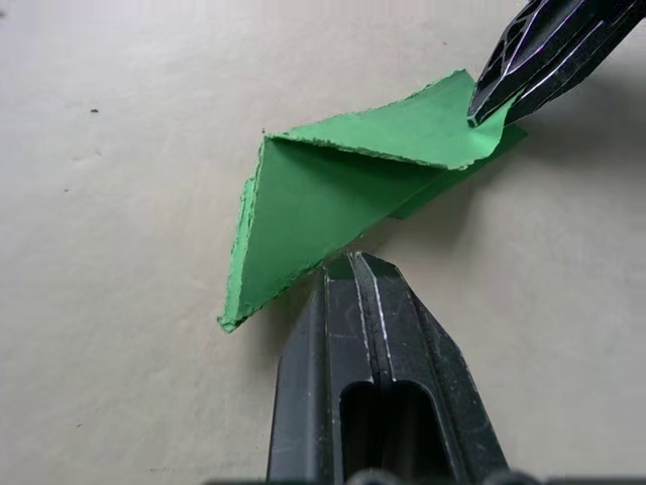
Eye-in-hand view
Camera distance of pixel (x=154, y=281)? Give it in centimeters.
Close to 11.4 centimeters.
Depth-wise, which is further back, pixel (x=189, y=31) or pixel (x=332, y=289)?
Probably pixel (x=189, y=31).
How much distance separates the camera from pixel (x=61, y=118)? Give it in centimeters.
Estimated at 13.7 centimeters.
